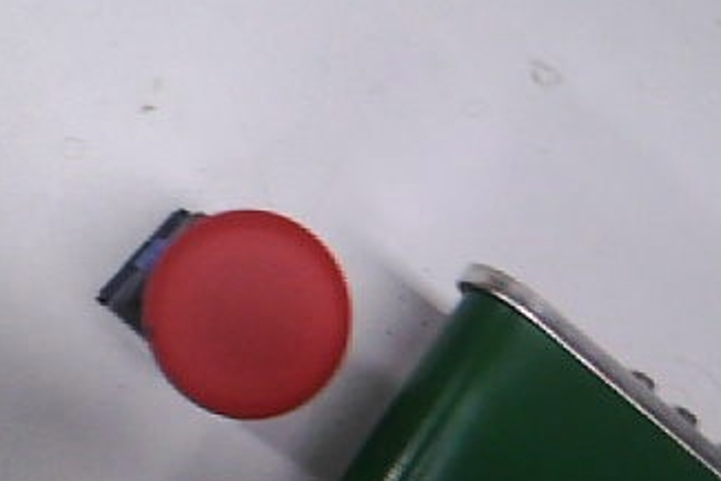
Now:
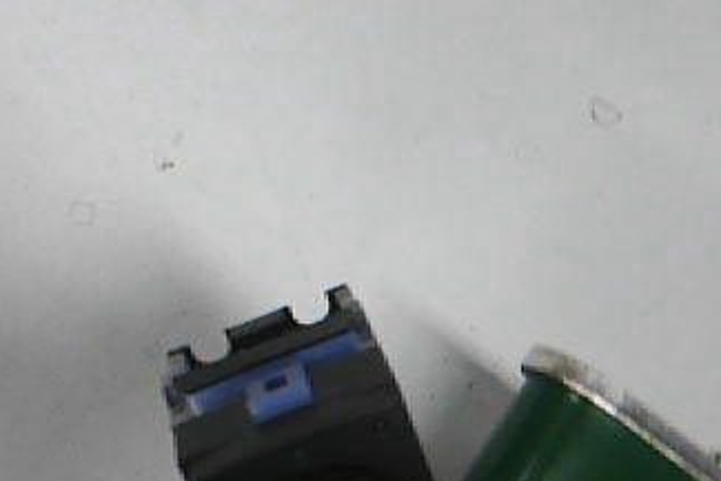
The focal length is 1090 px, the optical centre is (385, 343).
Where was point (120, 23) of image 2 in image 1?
out of view
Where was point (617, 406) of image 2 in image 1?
[539, 315]
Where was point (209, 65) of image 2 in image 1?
[191, 19]
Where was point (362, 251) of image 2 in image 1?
[326, 193]
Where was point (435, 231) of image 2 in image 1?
[394, 180]
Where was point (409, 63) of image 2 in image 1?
[373, 26]
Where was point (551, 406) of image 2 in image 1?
[482, 318]
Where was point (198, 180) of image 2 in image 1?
[178, 123]
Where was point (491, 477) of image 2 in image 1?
[426, 379]
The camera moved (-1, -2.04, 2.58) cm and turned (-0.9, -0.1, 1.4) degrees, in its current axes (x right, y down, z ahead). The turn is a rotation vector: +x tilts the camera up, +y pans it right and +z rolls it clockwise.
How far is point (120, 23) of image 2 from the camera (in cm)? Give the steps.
Same point in image 1: out of view, so can't triangulate
Estimated depth ~ 22.9 cm
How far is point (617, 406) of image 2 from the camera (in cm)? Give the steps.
Same point in image 1: (539, 315)
Lens distortion: small
Without the rotation = (539, 315) rotated by (0.9, 0.1, -1.4) degrees = (540, 294)
Shift in y = 294 - 406 = -112 px
Pixels from centre = 294 - 343 = -49 px
Depth = (focal length * move down - pixels from centre * move ahead) / shift = (1090 * (-2.04) - (-49) * 2.58) / (-112) = (-2223.6 - (-126.42)) / (-112) = -2097.18 / (-112) = 18.7 cm
